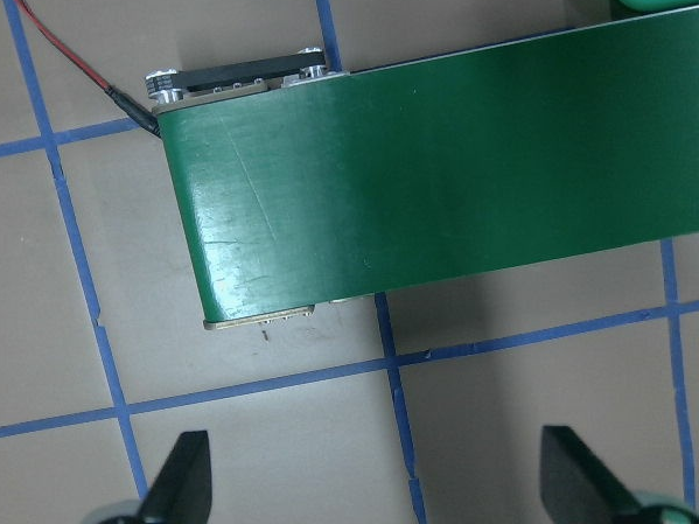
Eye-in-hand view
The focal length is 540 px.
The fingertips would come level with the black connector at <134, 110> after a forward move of 11.1 in.
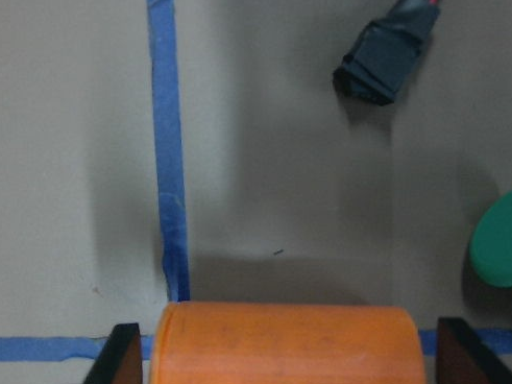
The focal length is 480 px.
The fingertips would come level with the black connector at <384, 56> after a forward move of 0.3 in.
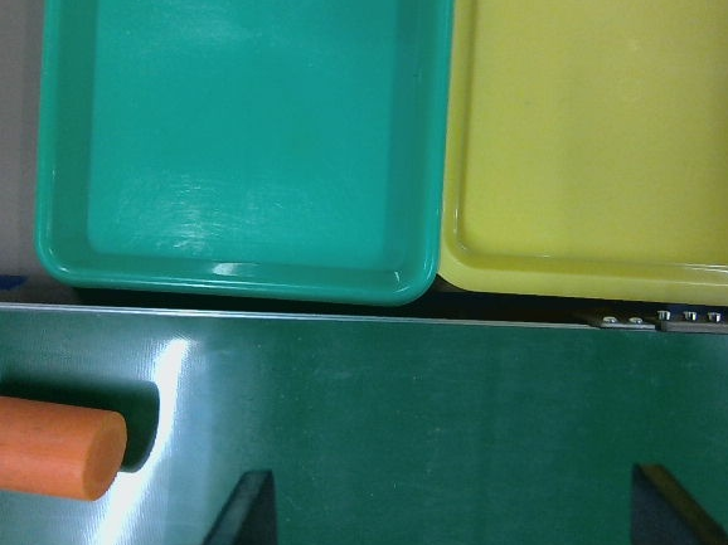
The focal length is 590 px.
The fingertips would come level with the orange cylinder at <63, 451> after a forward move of 5.0 in.
